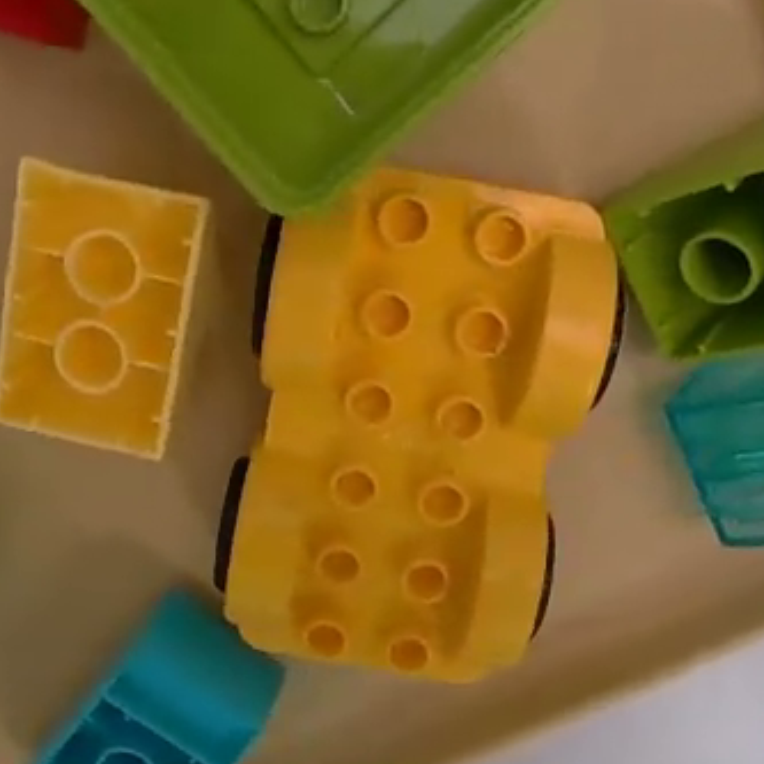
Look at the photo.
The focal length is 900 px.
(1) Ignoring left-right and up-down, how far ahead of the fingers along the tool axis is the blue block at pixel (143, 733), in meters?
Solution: 0.07
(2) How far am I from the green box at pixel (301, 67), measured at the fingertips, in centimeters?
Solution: 10
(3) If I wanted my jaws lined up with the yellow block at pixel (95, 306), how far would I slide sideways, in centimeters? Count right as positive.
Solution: -5
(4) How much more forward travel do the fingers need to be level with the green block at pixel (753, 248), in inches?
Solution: 3
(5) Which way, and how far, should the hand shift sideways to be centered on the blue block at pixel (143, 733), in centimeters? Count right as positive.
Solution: -4
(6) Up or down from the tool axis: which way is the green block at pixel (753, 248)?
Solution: up
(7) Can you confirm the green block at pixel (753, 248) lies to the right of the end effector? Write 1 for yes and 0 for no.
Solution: 1
